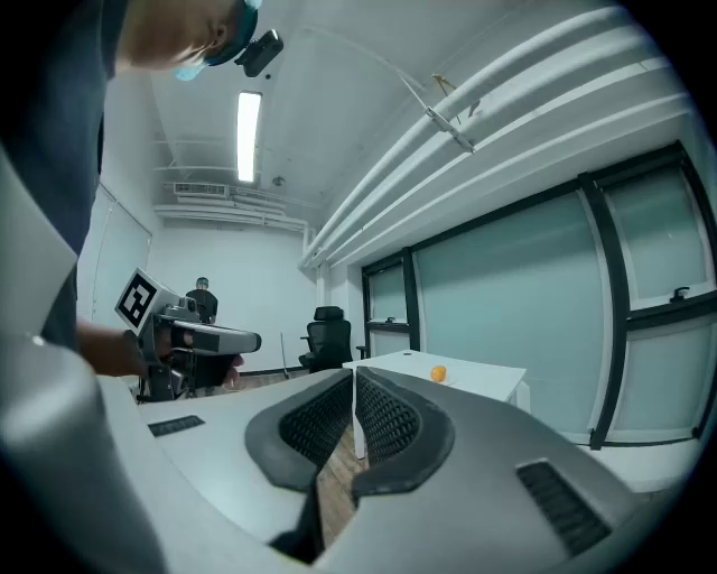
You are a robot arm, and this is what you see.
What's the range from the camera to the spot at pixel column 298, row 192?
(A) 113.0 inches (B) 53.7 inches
(A) 113.0 inches
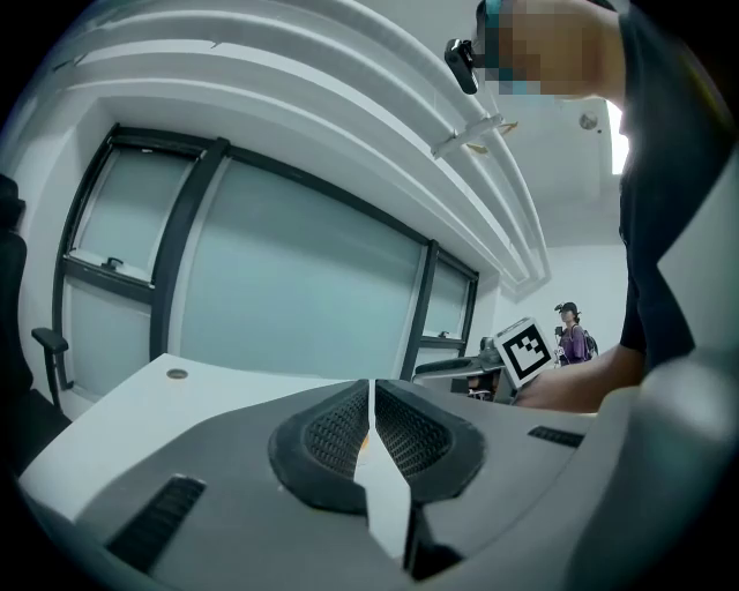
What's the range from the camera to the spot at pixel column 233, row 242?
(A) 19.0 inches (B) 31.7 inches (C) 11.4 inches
(B) 31.7 inches
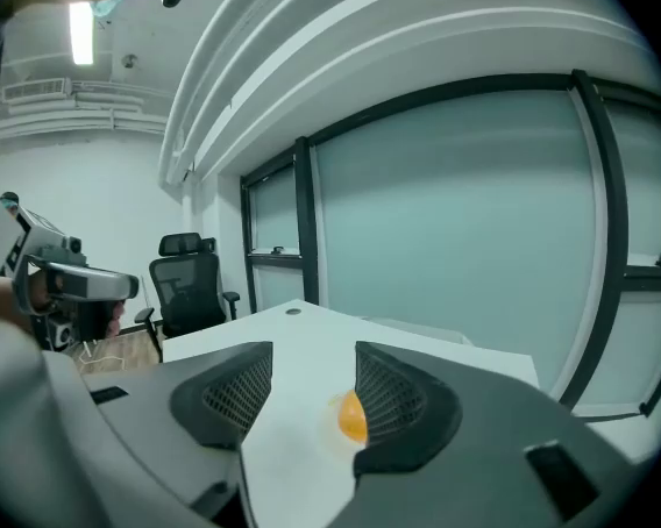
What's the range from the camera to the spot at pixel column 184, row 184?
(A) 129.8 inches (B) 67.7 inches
(B) 67.7 inches
